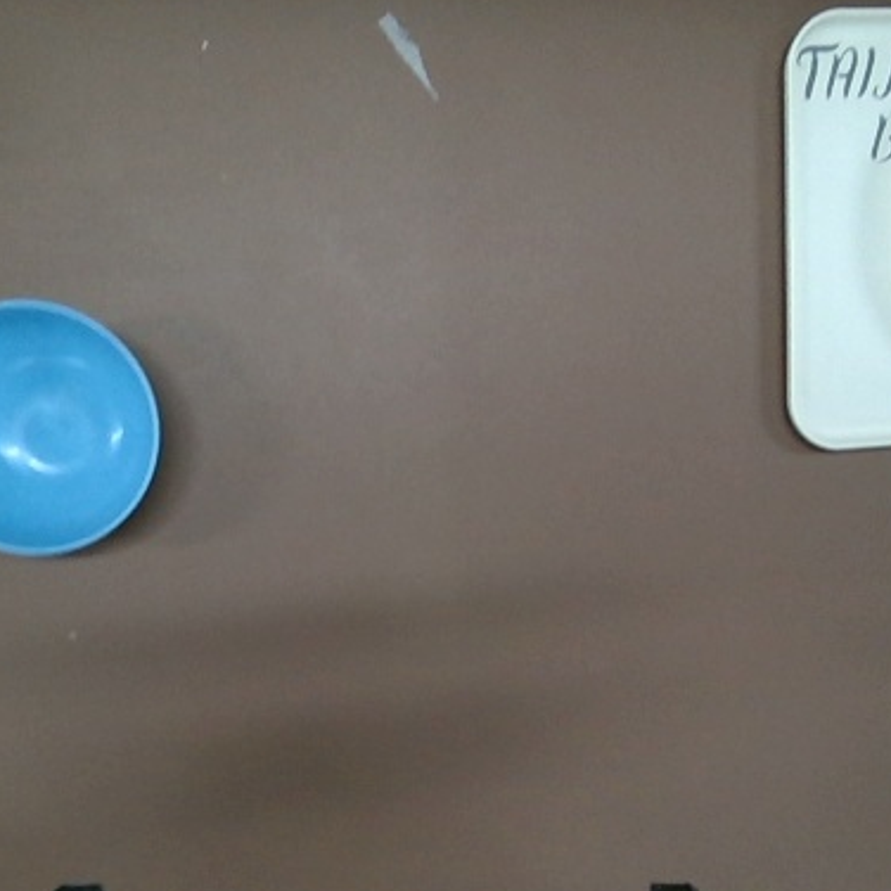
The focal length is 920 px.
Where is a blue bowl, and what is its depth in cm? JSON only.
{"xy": [29, 406], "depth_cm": 52.2}
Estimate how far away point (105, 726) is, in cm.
56.6
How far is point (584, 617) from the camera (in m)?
0.592
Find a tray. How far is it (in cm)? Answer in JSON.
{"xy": [887, 363], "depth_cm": 59.1}
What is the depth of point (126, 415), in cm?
52.3
